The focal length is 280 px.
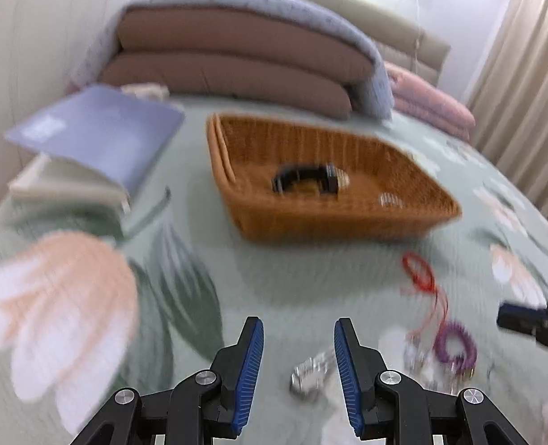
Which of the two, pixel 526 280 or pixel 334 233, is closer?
pixel 334 233

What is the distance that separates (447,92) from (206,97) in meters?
2.192

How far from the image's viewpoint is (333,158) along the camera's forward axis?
37.8cm

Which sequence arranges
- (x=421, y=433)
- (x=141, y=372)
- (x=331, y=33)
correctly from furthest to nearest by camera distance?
1. (x=331, y=33)
2. (x=141, y=372)
3. (x=421, y=433)

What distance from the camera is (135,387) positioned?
0.424 feet

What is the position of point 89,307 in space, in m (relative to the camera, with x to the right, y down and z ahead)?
(-0.134, 0.056, 0.160)

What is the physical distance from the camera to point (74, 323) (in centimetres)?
14.7

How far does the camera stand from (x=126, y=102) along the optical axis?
36.0 cm

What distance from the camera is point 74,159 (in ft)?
0.704

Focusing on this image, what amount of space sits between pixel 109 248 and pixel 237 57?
51.5 centimetres

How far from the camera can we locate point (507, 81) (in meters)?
1.336

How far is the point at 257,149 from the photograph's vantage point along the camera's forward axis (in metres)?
0.340

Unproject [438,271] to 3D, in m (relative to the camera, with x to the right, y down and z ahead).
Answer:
(0.193, 0.055, 0.281)

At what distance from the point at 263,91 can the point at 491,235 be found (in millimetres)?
571

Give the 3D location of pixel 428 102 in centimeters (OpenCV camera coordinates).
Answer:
(75.9, -63.9, 115.8)

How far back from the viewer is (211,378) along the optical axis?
72mm

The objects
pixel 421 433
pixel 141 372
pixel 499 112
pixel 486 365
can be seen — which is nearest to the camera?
pixel 421 433

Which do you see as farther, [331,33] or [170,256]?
[331,33]

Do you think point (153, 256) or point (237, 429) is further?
point (153, 256)

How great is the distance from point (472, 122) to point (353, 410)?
1.719 metres

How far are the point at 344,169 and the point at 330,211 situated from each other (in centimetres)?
20.6

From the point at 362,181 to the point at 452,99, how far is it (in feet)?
4.635

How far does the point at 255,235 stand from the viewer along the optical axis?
0.787ft
